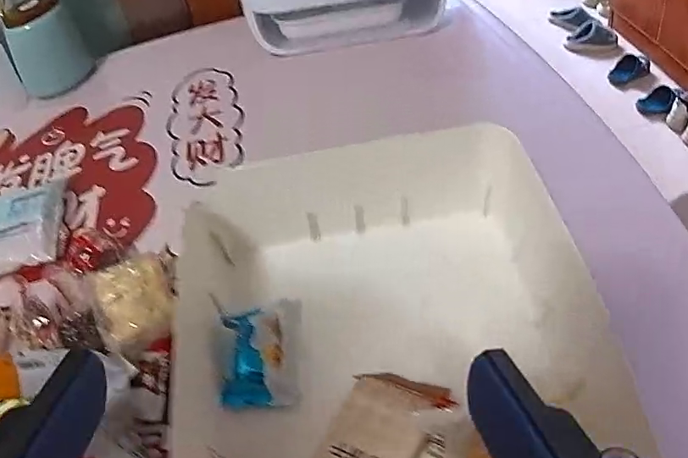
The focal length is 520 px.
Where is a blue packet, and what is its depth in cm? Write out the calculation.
Position in the image: (258, 341)
Edges: (260, 307), (260, 407)
Size in the image = 407 - 307 = 100 px
Actual size: about 6.9 cm
Distance = focal length * actual size / size in the image = 520 * 6.9 / 100 = 35.9 cm
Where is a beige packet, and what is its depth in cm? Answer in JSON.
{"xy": [376, 437], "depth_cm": 29.6}
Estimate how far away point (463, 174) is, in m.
0.384
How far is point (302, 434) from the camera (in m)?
0.315
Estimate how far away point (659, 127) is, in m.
1.411
